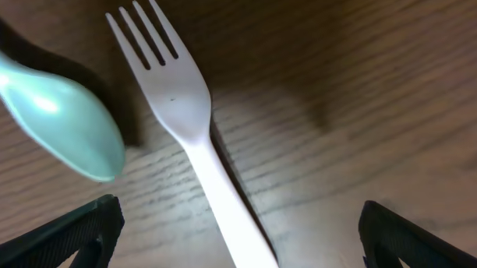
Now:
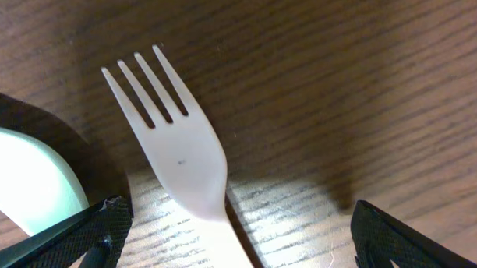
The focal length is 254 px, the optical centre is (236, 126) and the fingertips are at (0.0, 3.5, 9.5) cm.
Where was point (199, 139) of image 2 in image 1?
[187, 78]
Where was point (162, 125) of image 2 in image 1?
[157, 67]
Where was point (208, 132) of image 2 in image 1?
[195, 73]
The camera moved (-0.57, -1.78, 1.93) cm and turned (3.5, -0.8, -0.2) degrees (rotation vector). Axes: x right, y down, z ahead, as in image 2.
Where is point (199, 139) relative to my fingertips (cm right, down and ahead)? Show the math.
Same point in image 1: (187, 78)
Lens distortion: small
Without the rotation = (187, 78) rotated by (-3.5, 0.8, 0.2) degrees = (191, 94)
Shift in y = 94 - 139 = -45 px
Pixels from centre = 94 - 126 = -32 px
Depth = (focal length * move down - pixels from centre * move ahead) / shift = (254 * (-1.78) - (-32) * 1.93) / (-45) = (-452.12 - (-61.76)) / (-45) = -390.36 / (-45) = 8.7 cm
Right of the camera = (x - centre x) * depth / focal length = (199 - 236) * 8.7 / 254 = -1.3 cm
Down from the camera = (y - centre y) * depth / focal length = (139 - 126) * 8.7 / 254 = 0.4 cm
From the fingertips = (right, down, depth) - fingertips = (-1.3, 0.4, 8.7) - (0.0, 3.5, 9.5) = (-1.3, -3.1, -0.8) cm
Would closing now pinch that exact spot? no
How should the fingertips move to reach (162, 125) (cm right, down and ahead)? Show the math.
Same point in image 1: (157, 67)
Lens distortion: small
Without the rotation = (157, 67) rotated by (-3.5, 0.8, 0.2) degrees = (162, 83)
Shift in y = 83 - 125 = -42 px
Pixels from centre = 83 - 126 = -43 px
Depth = (focal length * move down - pixels from centre * move ahead) / shift = (254 * (-1.78) - (-43) * 1.93) / (-42) = (-452.12 - (-82.99)) / (-42) = -369.13 / (-42) = 8.8 cm
Right of the camera = (x - centre x) * depth / focal length = (162 - 236) * 8.8 / 254 = -2.6 cm
Down from the camera = (y - centre y) * depth / focal length = (125 - 126) * 8.8 / 254 = 0.0 cm
From the fingertips = (right, down, depth) - fingertips = (-2.6, 0.0, 8.8) - (0.0, 3.5, 9.5) = (-2.6, -3.5, -0.7) cm
Would closing now pinch that exact spot? no
